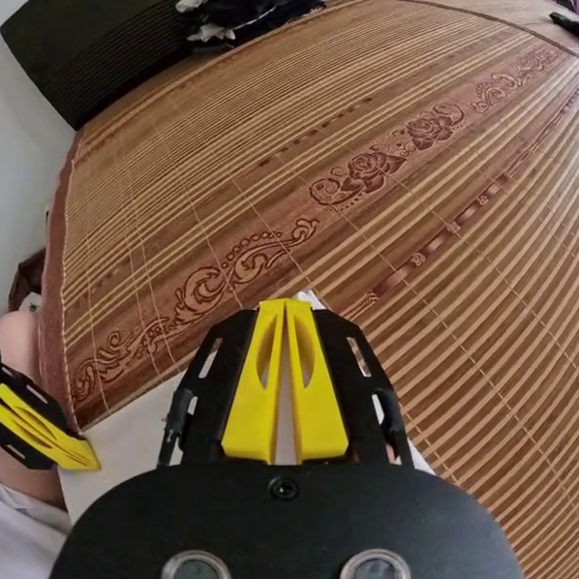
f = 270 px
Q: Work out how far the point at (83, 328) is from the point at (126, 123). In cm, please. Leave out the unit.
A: 53.5
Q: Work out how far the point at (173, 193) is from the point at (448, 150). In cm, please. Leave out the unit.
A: 35.8
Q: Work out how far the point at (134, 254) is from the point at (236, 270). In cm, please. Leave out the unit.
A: 16.3
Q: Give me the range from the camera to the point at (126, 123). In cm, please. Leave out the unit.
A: 53.2
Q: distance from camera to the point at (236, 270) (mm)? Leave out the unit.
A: 270
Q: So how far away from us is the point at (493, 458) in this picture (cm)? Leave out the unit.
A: 14.8
